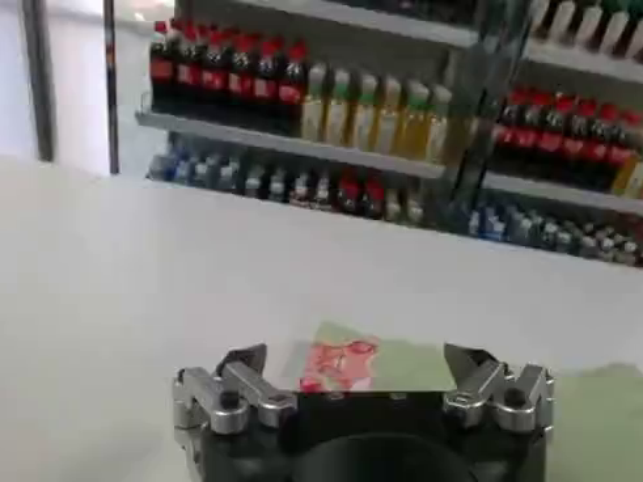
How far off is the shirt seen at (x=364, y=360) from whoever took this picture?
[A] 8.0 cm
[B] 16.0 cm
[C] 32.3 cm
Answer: [C] 32.3 cm
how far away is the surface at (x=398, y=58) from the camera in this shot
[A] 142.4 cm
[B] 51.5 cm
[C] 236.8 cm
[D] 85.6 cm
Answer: [A] 142.4 cm
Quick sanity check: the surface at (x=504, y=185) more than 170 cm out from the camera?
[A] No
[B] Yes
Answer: [A] No
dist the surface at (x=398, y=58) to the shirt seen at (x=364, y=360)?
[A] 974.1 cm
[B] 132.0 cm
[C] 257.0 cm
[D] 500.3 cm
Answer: [B] 132.0 cm
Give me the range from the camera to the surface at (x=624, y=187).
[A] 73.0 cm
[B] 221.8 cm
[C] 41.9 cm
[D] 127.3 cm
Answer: [D] 127.3 cm
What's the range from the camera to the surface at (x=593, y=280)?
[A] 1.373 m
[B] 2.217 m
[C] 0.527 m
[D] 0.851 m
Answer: [C] 0.527 m
